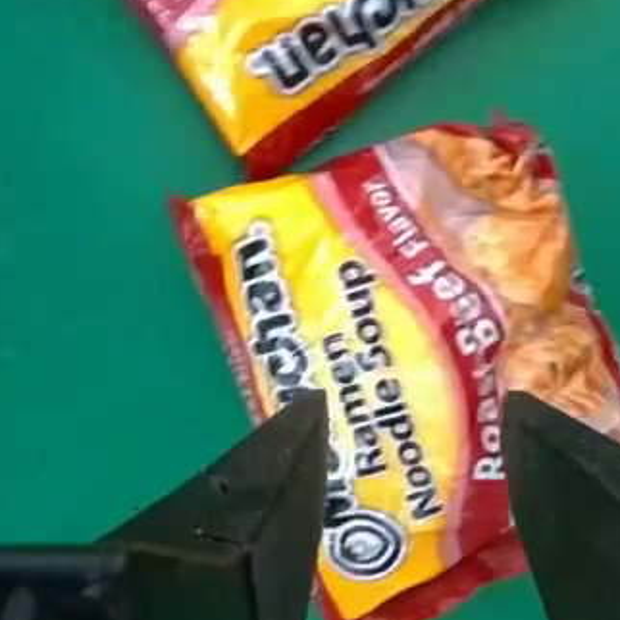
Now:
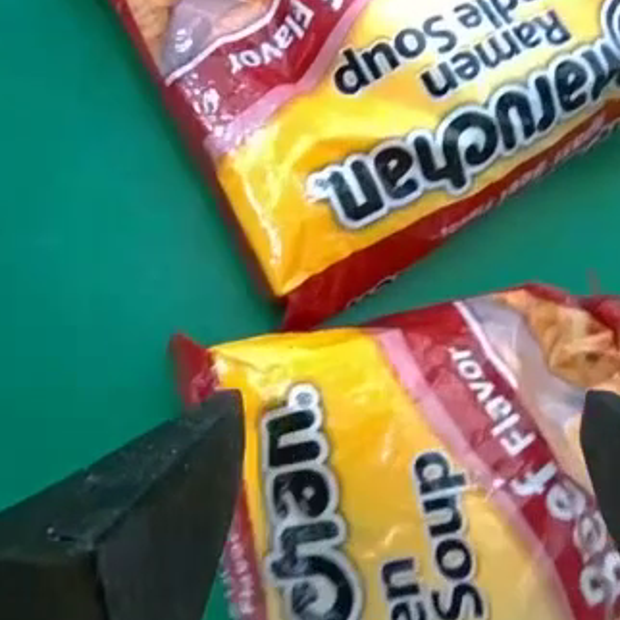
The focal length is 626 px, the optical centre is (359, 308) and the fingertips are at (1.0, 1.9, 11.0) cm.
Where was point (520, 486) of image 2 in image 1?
[415, 278]
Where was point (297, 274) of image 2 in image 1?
[249, 138]
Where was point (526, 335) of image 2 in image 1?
[432, 167]
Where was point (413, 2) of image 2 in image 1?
out of view
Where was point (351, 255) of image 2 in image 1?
[291, 116]
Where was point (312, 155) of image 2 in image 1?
[248, 37]
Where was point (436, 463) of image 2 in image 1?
[353, 267]
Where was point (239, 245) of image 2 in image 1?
[205, 118]
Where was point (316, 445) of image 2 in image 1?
[271, 263]
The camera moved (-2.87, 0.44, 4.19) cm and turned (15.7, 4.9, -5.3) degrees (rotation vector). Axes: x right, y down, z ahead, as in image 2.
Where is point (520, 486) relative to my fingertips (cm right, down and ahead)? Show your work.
Same point in image 1: (415, 278)
Lens distortion: small
Without the rotation = (415, 278) rotated by (-15.7, -4.9, 5.3) degrees = (356, 455)
Parallax in x = 356 - 520 = -164 px
Pixels from centre = 356 - 359 = -3 px
Depth = (focal length · move right - pixels from centre · move ahead) / parallax = (626 · (-2.87) - (-3) · 4.19) / (-164) = (-1796.62 - (-12.57)) / (-164) = -1784.05 / (-164) = 10.9 cm
Right of the camera = (x - centre x) · depth / focal length = (520 - 359) · 10.9 / 626 = 2.8 cm
Down from the camera = (y - centre y) · depth / focal length = (486 - 308) · 10.9 / 626 = 3.1 cm
From the fingertips = (right, down, depth) - fingertips = (2.8, 3.1, 10.9) - (1.0, 1.9, 11.0) = (1.8, 1.2, -0.1) cm
Between the fingers? maybe
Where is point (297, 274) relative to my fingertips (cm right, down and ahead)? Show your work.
Same point in image 1: (249, 138)
Lens distortion: small
Without the rotation = (249, 138) rotated by (-15.7, -4.9, 5.3) degrees = (206, 300)
Parallax in x = 206 - 297 = -91 px
Pixels from centre = 206 - 359 = -153 px
Depth = (focal length · move right - pixels from centre · move ahead) / parallax = (626 · (-2.87) - (-153) · 4.19) / (-91) = (-1796.62 - (-641.07)) / (-91) = -1155.55 / (-91) = 12.7 cm
Right of the camera = (x - centre x) · depth / focal length = (297 - 359) · 12.7 / 626 = -1.3 cm
Down from the camera = (y - centre y) · depth / focal length = (274 - 308) · 12.7 / 626 = -0.7 cm
From the fingertips = (right, down, depth) - fingertips = (-1.3, -0.7, 12.7) - (1.0, 1.9, 11.0) = (-2.3, -2.6, 1.7) cm
Between the fingers? no
